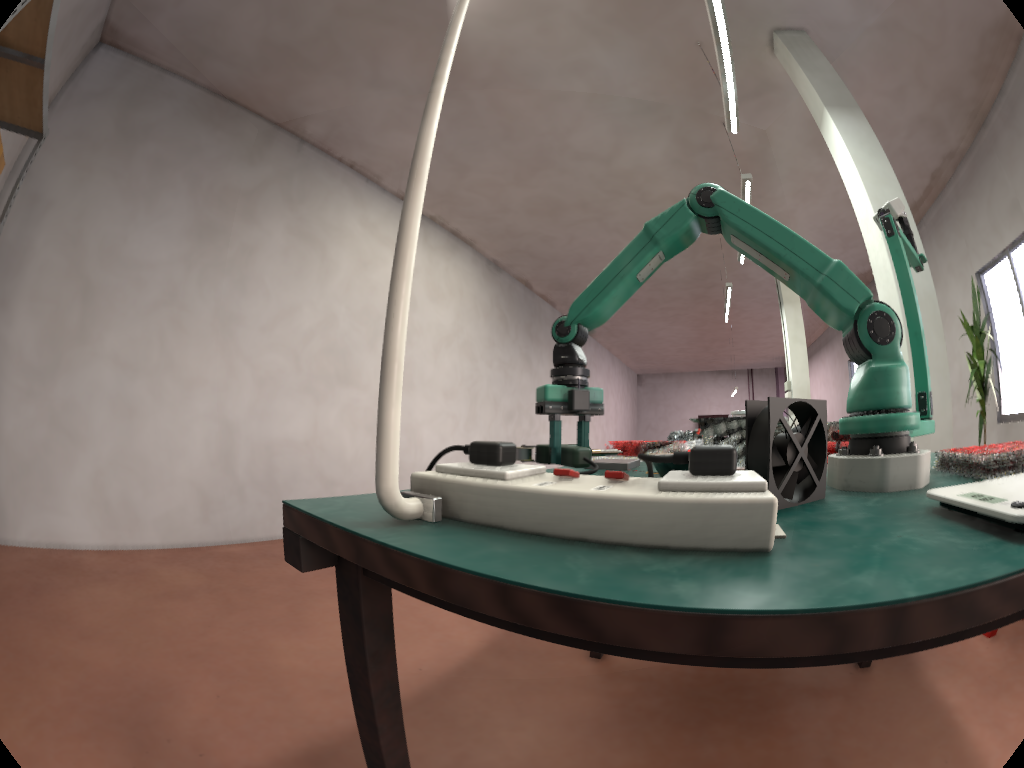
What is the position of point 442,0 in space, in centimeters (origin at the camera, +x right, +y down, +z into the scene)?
(-36.9, -203.7, 122.1)

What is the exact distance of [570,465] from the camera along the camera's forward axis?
23.01 inches

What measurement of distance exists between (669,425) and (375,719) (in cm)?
1296.4

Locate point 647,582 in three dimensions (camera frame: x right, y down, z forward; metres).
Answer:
(0.074, 0.109, 0.177)

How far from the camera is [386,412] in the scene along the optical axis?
0.289m

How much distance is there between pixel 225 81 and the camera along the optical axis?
4.631 feet

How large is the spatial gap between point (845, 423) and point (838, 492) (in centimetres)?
9.9

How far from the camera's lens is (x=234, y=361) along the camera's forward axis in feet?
6.304

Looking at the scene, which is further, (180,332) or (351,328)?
(351,328)

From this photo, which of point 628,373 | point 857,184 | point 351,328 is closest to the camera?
point 857,184

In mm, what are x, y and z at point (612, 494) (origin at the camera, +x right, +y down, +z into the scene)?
(73, 80, 257)

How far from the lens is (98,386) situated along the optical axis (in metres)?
1.119

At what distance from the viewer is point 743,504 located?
20.7 cm

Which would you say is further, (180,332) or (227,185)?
(227,185)

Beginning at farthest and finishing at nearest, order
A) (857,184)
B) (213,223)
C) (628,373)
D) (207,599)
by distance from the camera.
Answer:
(628,373) > (213,223) > (207,599) > (857,184)

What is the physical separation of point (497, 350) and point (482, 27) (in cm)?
363.6

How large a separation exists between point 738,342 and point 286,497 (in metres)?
9.069

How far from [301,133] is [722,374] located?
12.705 m

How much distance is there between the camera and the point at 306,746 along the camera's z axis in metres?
0.510

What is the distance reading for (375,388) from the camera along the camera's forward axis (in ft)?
9.809

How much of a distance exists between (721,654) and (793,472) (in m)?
0.305

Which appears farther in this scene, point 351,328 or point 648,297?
point 648,297

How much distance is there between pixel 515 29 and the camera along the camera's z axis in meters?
1.445
